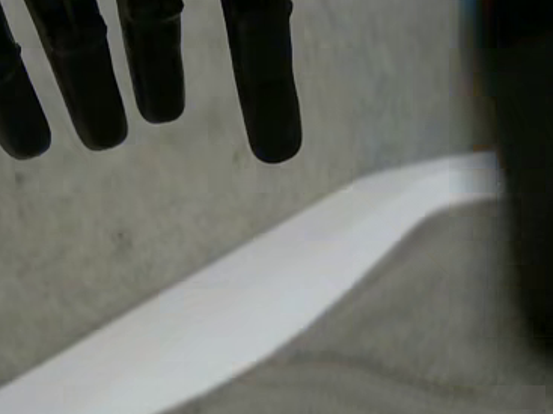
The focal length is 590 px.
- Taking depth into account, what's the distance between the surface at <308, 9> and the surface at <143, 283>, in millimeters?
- Approximately 505 millimeters.
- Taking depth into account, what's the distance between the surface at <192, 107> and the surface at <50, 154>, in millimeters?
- Approximately 198 millimeters.
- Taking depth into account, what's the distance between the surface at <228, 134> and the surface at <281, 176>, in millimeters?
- Approximately 103 millimeters.
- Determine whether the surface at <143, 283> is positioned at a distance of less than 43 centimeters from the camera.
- No
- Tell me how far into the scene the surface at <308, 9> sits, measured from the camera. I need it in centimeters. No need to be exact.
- It's 91 centimeters away.
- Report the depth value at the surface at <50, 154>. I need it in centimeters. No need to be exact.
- 58 centimeters from the camera.
